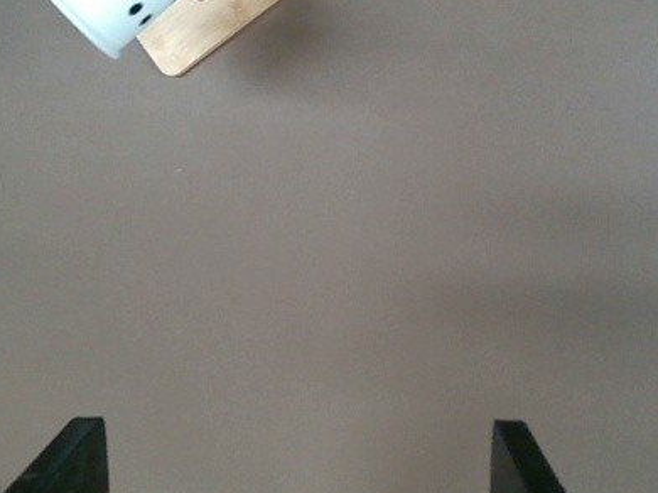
Point (294, 475) appears at a camera distance of 70.3 centimetres.
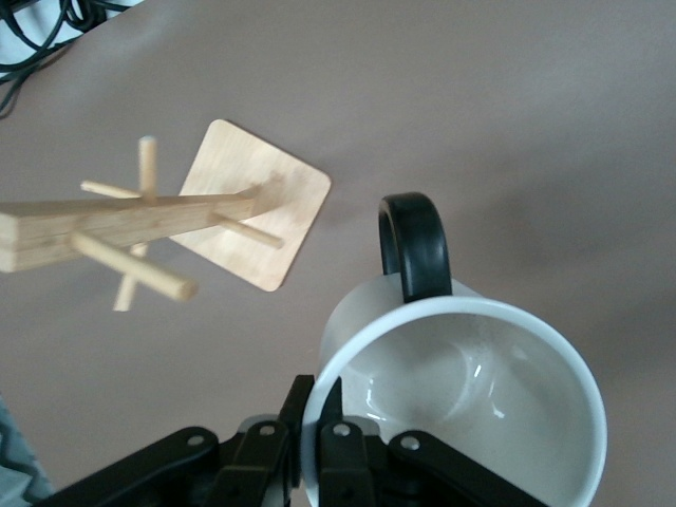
Point (476, 426) appears at a camera distance of 17.8 centimetres.
